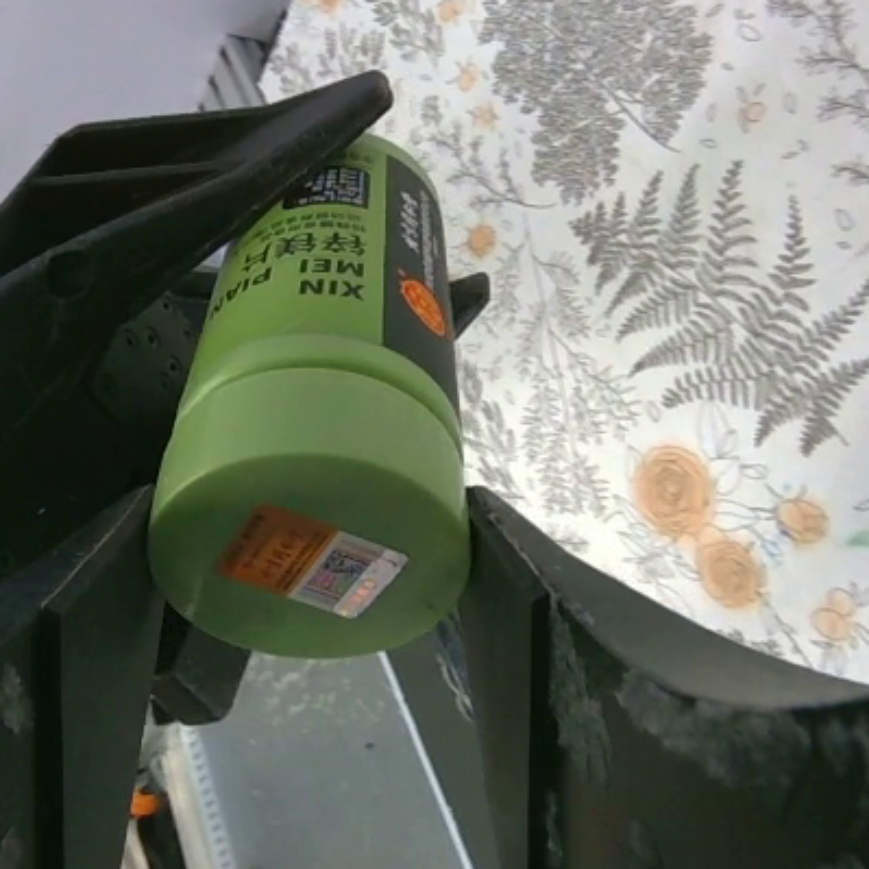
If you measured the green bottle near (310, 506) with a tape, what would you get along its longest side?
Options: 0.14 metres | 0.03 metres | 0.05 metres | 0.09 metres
0.09 metres
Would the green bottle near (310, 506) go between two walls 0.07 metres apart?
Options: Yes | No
Yes
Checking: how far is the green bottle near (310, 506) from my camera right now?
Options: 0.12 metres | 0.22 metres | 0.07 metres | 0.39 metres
0.12 metres
